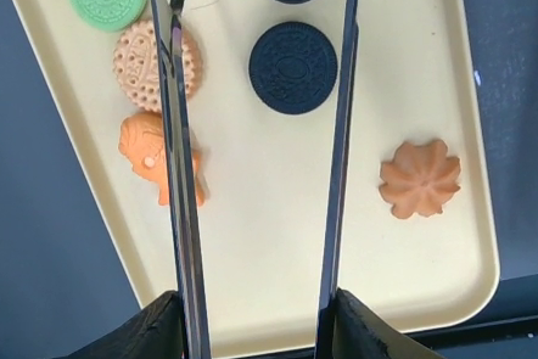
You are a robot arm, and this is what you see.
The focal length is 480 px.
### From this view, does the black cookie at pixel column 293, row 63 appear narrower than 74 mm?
yes

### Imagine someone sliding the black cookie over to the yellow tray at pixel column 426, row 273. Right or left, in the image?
right

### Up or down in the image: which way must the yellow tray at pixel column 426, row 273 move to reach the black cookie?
up

